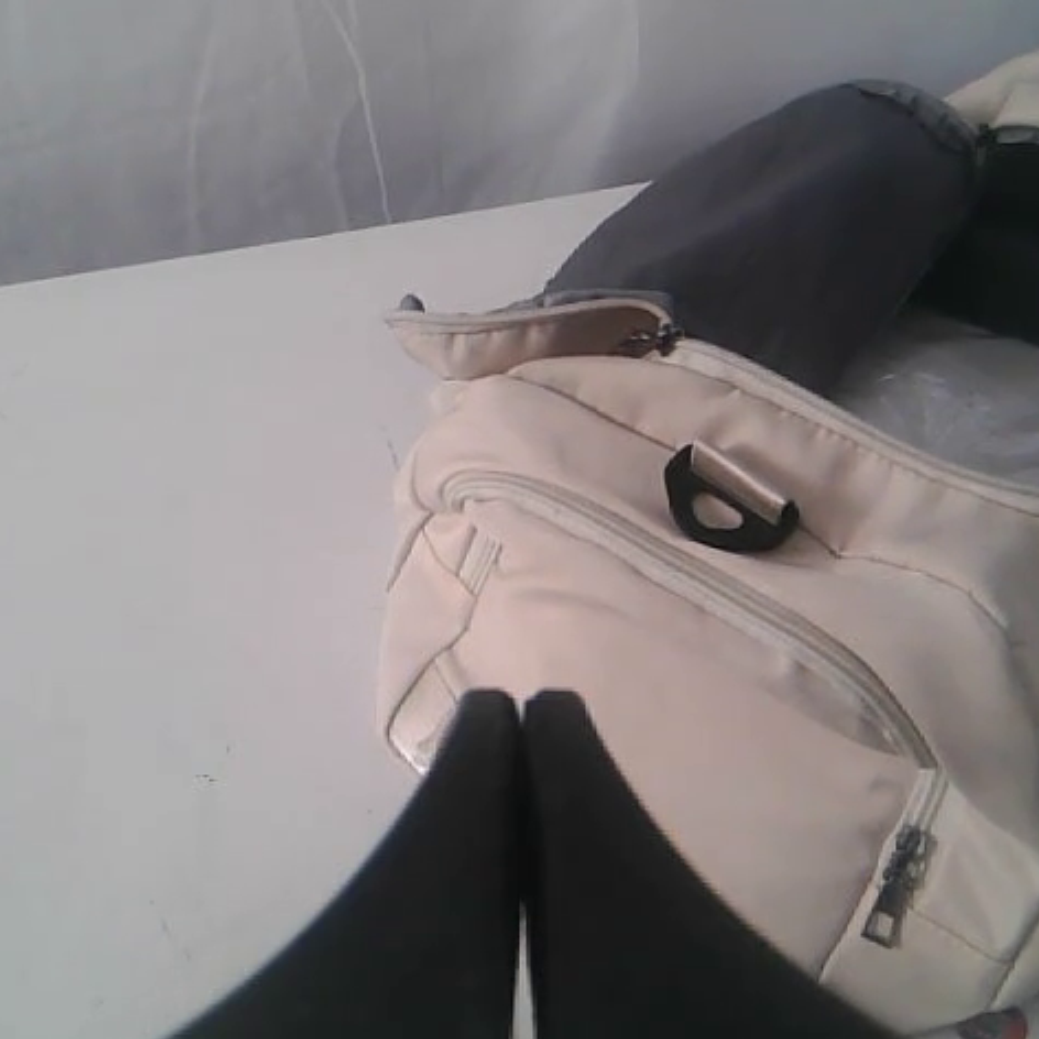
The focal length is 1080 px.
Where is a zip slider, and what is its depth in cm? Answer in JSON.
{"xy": [901, 875], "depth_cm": 38.3}
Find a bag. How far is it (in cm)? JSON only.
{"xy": [892, 661], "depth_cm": 32.4}
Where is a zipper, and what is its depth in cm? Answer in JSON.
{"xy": [668, 566], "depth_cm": 34.7}
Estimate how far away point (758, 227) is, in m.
0.507
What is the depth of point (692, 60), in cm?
87.3
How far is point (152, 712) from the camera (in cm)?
53.6
